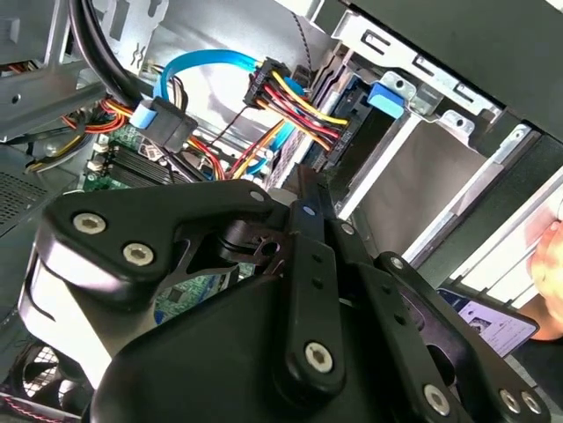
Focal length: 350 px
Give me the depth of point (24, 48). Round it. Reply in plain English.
The z-distance from the camera to point (24, 48) is 25 cm.
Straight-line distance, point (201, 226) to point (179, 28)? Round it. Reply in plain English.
The distance from point (201, 226) to point (179, 28) is 26 cm.
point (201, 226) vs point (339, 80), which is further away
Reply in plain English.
Given point (201, 226) and point (339, 80), the farther one from the lens is point (339, 80).
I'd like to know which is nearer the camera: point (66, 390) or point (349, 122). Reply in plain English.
Comparing point (66, 390) and point (349, 122), the smaller distance from the camera belongs to point (349, 122).
